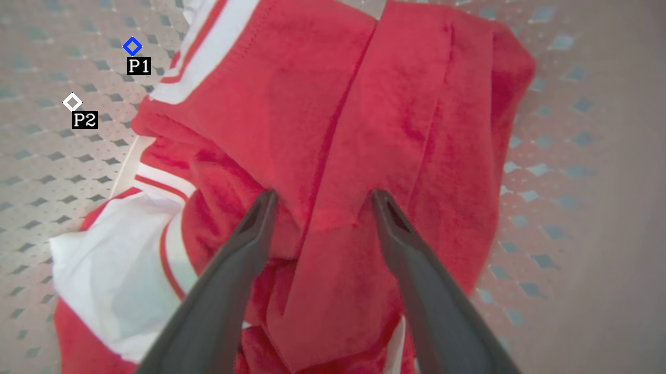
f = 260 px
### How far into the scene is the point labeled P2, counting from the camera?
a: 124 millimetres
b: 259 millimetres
a

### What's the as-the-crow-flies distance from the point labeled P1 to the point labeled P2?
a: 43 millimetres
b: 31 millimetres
a

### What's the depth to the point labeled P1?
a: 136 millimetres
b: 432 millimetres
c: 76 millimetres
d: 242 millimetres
a

